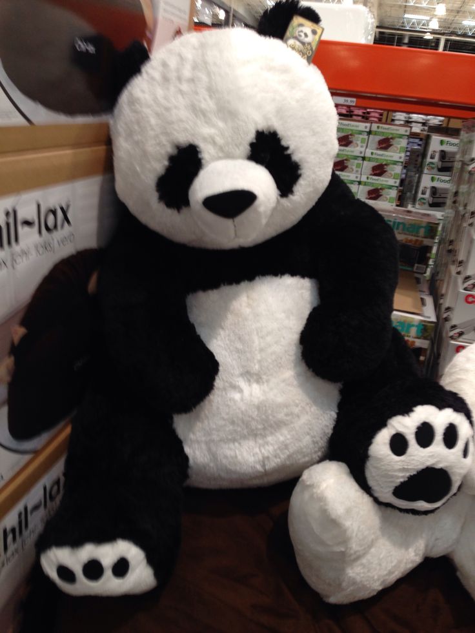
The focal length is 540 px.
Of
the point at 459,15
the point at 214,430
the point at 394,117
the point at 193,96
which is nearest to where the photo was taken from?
the point at 193,96

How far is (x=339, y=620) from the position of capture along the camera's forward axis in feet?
2.02

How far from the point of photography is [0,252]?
1.67ft

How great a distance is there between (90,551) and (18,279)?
288 millimetres

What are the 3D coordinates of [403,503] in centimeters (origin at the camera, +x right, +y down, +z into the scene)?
(18, 20, 58)

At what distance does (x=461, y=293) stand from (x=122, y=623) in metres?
0.79

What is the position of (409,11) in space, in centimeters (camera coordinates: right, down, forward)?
(300, -531, 933)

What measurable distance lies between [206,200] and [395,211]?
2.72 feet

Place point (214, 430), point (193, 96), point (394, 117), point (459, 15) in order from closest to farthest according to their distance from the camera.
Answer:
1. point (193, 96)
2. point (214, 430)
3. point (394, 117)
4. point (459, 15)

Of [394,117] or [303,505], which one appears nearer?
[303,505]

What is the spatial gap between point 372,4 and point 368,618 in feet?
24.9

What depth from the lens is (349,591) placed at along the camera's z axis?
1.95ft

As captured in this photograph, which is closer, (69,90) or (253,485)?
(69,90)

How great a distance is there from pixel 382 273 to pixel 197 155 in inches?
10.4

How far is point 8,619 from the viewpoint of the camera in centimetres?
63

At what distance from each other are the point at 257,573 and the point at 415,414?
0.88ft

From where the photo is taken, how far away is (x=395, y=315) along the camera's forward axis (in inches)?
42.7

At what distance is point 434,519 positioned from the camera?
0.64 m

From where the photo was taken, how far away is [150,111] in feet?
1.87

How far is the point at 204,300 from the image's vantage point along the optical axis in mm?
660

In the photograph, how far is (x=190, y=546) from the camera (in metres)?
0.67

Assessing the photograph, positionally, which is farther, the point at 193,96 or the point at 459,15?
the point at 459,15

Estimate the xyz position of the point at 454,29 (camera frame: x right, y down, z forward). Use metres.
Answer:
(4.35, -5.77, 10.76)
